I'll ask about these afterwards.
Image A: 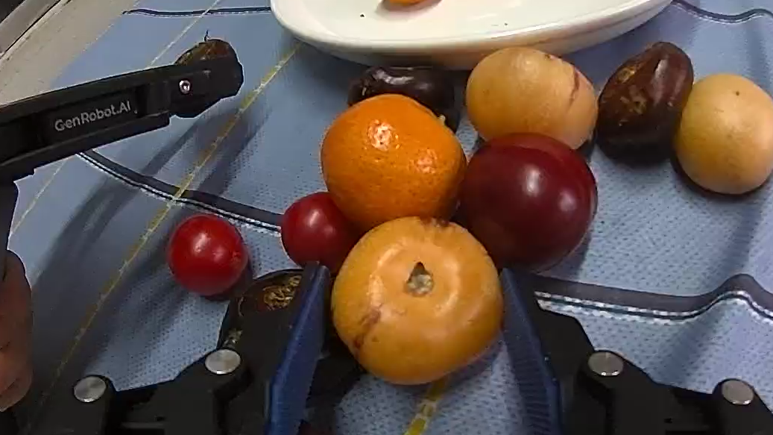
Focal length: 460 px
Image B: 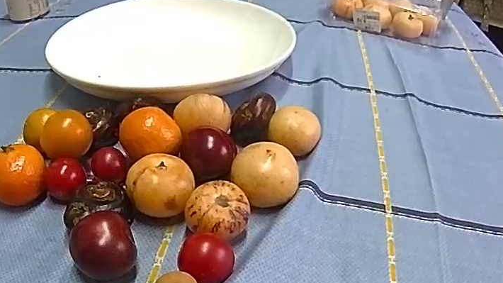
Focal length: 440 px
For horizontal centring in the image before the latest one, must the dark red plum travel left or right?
Left

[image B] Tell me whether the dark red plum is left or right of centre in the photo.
Left

